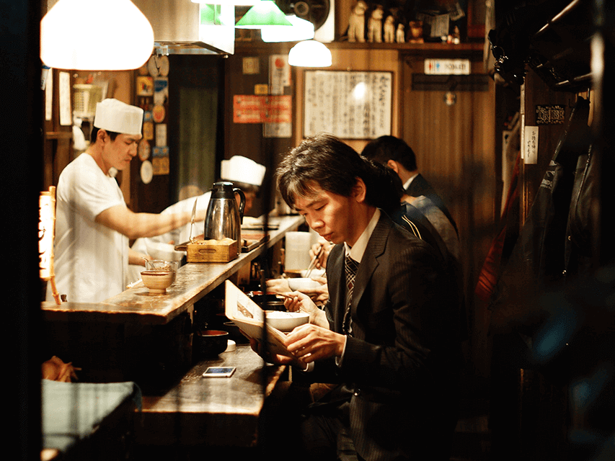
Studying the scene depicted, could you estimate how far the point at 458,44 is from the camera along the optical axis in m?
5.58

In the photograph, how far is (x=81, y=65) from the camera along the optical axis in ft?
7.28

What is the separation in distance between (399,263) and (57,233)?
2.46 meters

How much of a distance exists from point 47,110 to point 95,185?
924 mm

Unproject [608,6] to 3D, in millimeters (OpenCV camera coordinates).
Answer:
(456, -340, 980)

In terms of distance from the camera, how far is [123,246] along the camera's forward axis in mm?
3941

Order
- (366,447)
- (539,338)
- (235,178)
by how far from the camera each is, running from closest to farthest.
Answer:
(539,338) → (366,447) → (235,178)

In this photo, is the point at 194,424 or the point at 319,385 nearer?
the point at 194,424

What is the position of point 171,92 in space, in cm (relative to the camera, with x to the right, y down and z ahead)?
(-120, -122, 578)

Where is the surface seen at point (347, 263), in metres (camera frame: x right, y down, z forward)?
(0.14, 0.11, 2.25)

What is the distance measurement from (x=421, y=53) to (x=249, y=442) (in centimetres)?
440

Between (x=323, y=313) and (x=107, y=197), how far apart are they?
1629mm

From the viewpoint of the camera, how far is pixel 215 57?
5.76 meters

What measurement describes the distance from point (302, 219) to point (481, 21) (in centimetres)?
232

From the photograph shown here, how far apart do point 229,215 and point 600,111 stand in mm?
2545

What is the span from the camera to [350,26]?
18.7 feet

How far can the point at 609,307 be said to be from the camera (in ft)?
3.33

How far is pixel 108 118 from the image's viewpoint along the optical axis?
3.67 metres

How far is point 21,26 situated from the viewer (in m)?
1.26

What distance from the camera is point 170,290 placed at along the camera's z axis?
2.46 meters

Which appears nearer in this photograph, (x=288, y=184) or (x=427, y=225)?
(x=288, y=184)

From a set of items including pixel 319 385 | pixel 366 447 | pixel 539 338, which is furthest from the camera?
pixel 319 385

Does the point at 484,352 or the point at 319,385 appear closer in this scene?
the point at 319,385
